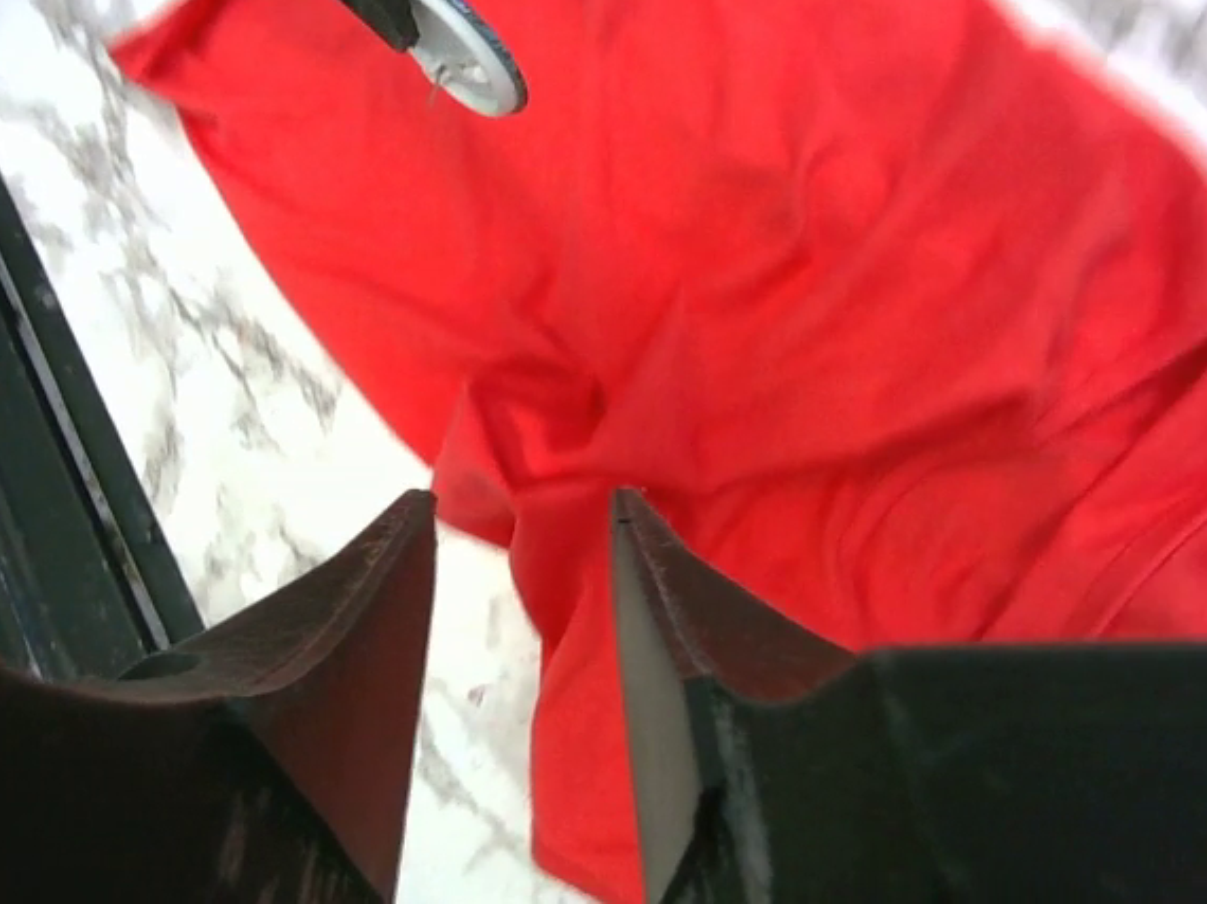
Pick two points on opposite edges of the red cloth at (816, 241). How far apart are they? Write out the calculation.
Real size ~ 31.1 cm
Edge pixels: (419, 450), (1103, 91)
Apparent size = sqrt((1103 - 419)**2 + (450 - 91)**2) = 772 px
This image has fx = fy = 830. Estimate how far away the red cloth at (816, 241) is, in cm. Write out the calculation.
Distance from the camera = focal length * real size / apparent size = 830 * 31.1 / 772 = 33.4 cm
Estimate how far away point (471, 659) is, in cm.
36.8
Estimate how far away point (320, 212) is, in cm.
42.3
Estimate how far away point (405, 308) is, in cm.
40.0
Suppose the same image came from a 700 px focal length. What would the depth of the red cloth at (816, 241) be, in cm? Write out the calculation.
Distance from the camera = focal length * real size / apparent size = 700 * 31.1 / 772 = 28.2 cm
